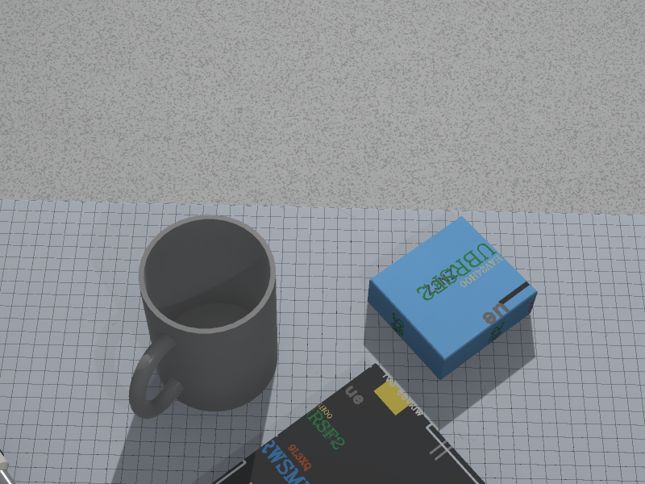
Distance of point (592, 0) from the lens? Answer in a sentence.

From the viewpoint of this photo, point (592, 0) is 212.0 cm away.

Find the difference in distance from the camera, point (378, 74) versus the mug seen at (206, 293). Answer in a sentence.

Depth-wise, point (378, 74) exceeds the mug seen at (206, 293) by 122.1 cm.

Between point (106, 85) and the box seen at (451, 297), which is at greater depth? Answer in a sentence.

When point (106, 85) and the box seen at (451, 297) are compared by camera distance, the farther is point (106, 85).

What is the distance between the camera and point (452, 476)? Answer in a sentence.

The depth of point (452, 476) is 73.9 cm.

